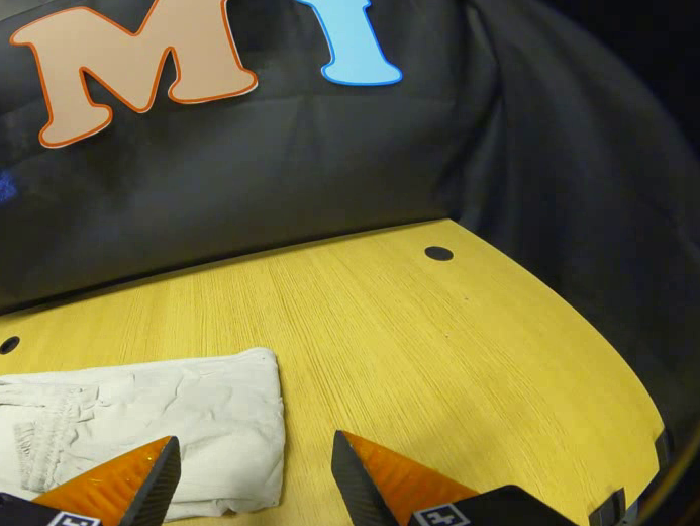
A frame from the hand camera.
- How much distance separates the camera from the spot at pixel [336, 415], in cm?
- 30.8 cm.
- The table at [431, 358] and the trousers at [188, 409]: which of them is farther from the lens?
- The table.
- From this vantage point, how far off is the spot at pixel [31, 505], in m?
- 0.031 m.
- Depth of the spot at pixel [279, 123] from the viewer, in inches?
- 20.1 in.
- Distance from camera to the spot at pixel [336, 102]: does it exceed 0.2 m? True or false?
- True.
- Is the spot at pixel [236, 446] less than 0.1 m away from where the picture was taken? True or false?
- False.
